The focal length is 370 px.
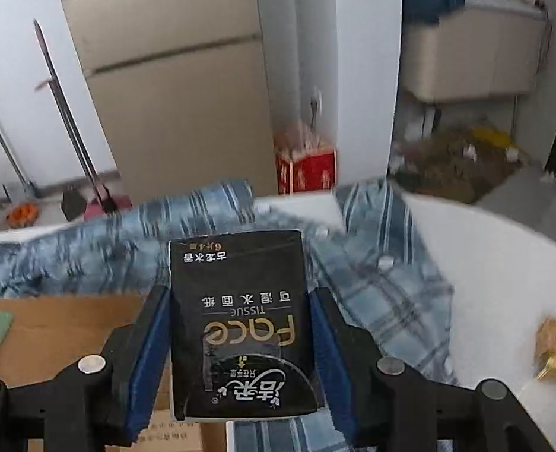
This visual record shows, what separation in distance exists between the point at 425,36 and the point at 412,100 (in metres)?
0.624

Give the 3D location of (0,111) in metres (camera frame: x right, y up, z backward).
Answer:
(-1.261, 0.511, -1.256)

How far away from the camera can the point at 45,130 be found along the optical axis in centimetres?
139.3

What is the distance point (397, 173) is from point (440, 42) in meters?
0.652

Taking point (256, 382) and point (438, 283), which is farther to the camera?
point (438, 283)

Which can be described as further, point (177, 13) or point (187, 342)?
point (177, 13)

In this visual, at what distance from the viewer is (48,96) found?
128.9cm

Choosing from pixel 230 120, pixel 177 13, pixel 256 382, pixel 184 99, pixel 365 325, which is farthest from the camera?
pixel 230 120

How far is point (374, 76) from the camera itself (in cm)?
116.1

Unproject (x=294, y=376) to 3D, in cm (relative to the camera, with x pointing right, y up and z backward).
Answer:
(0.6, -4.7, -10.6)

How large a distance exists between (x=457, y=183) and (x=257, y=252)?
64.74 inches

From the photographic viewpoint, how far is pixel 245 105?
1047mm

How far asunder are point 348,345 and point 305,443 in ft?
0.570

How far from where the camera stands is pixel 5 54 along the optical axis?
109.4 centimetres

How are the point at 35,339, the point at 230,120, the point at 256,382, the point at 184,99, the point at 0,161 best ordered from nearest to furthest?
the point at 256,382 → the point at 35,339 → the point at 184,99 → the point at 230,120 → the point at 0,161

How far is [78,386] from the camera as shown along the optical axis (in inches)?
2.41

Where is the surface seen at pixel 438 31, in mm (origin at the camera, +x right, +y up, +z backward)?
(572, 648, -1041)

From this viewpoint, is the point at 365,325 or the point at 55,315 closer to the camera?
the point at 365,325

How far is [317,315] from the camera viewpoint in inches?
4.15

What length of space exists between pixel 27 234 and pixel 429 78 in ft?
4.324

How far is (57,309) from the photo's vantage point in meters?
0.261

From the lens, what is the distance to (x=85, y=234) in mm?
354

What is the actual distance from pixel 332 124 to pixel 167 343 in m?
1.305
